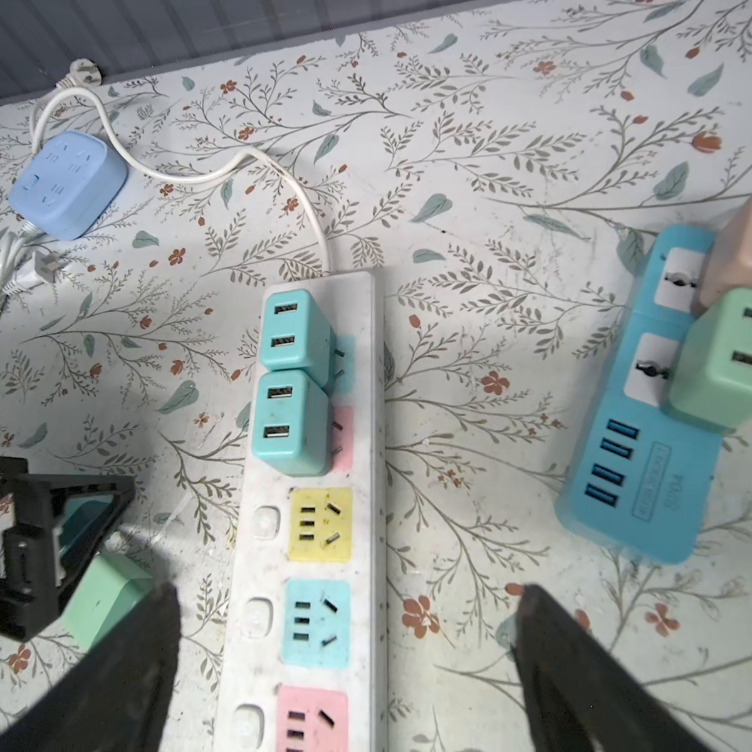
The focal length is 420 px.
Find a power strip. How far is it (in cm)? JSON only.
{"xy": [305, 640], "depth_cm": 20.2}
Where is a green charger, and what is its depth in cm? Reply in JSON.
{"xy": [740, 353], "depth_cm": 15.5}
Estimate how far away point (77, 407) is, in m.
0.334
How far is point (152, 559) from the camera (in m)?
0.271
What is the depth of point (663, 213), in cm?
26.0
